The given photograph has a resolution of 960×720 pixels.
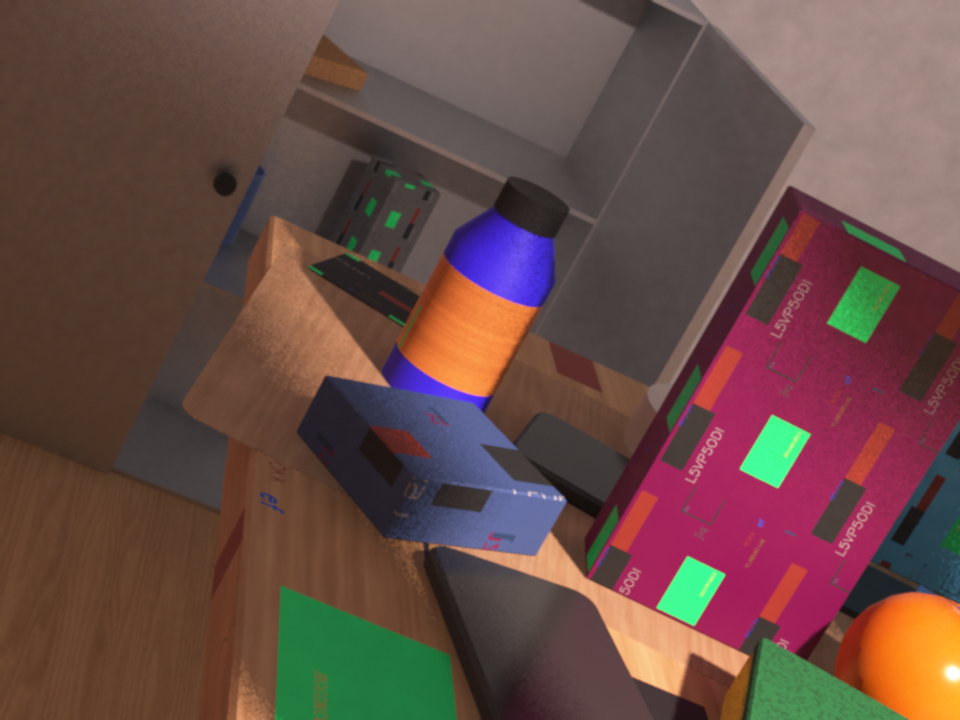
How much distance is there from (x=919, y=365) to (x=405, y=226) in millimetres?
1839

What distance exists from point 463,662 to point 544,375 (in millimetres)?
340

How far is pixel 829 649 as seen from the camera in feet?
2.827

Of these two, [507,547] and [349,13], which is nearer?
[507,547]

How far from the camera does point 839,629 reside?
0.889 metres

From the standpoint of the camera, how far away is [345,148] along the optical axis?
269.9 cm

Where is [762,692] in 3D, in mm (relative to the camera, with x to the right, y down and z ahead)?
(98, 115, 710)

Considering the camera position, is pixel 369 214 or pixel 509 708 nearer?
pixel 509 708

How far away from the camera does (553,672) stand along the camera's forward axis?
27.35 inches

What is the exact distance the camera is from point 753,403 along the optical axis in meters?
0.777

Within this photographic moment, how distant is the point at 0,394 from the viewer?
249.1cm

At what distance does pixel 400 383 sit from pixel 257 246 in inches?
6.75

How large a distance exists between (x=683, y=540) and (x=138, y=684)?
1.455 metres

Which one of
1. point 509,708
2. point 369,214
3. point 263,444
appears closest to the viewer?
point 509,708

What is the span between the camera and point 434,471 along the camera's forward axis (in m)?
0.749

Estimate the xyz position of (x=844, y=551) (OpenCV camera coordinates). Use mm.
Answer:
(142, 74, 796)

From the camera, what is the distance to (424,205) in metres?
2.580
